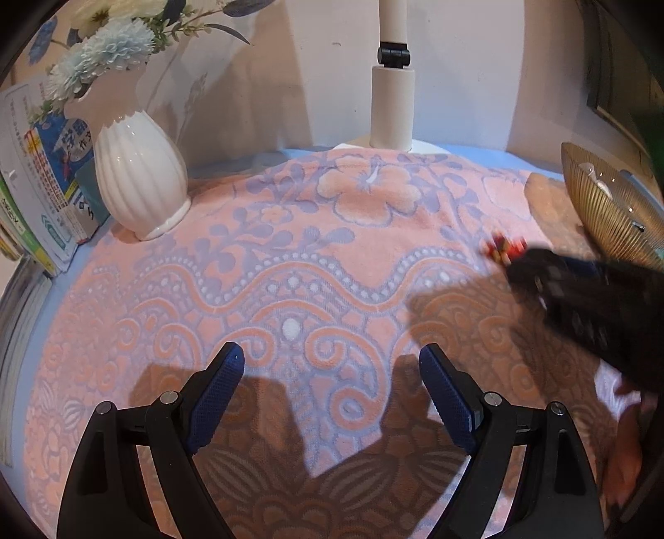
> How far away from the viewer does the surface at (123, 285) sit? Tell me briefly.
That's 16.5 cm.
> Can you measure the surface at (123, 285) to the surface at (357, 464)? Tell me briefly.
My estimate is 21.6 cm.
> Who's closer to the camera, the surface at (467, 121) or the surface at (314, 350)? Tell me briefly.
The surface at (314, 350) is closest.
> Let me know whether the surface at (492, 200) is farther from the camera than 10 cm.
yes
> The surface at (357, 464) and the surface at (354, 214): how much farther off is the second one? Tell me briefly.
Close to 10.8 cm.
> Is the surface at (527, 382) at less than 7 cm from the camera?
no
